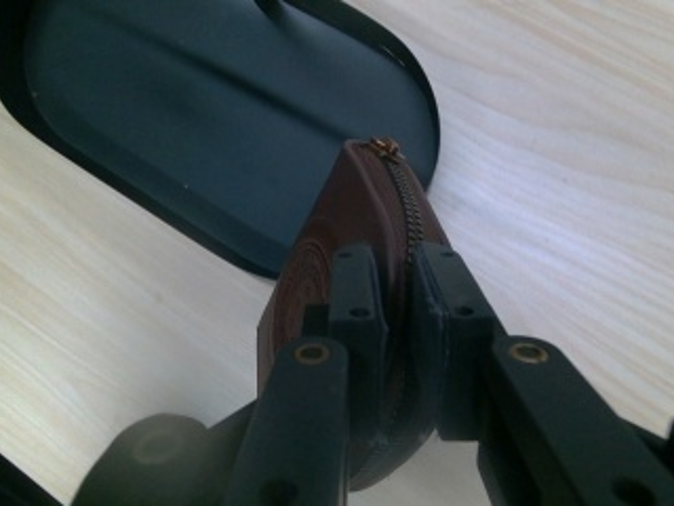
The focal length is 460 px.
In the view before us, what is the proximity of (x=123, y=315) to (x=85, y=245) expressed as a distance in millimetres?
53

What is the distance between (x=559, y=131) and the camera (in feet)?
0.817

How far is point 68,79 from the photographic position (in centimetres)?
30.6

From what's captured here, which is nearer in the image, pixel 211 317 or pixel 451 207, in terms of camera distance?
pixel 451 207

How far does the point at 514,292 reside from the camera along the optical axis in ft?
0.830

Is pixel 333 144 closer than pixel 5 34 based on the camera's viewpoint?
Yes

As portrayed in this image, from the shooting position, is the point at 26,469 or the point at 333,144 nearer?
the point at 333,144

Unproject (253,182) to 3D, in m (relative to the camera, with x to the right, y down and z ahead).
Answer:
(-0.050, -0.043, 0.280)

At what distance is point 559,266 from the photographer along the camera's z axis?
0.816ft

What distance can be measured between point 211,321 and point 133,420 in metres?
0.084

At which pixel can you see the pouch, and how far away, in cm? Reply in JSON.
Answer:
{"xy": [359, 224], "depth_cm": 12.3}

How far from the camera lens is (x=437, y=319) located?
7.9cm

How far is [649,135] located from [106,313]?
0.339 m

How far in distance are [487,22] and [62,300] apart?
31.6cm

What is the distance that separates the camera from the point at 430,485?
0.855ft

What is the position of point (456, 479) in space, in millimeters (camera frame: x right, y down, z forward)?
(68, 129, 258)

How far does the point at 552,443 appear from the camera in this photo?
0.168 ft

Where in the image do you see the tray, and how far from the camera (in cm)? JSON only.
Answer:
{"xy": [64, 138], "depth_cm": 30.6}

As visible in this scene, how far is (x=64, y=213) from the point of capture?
1.004ft
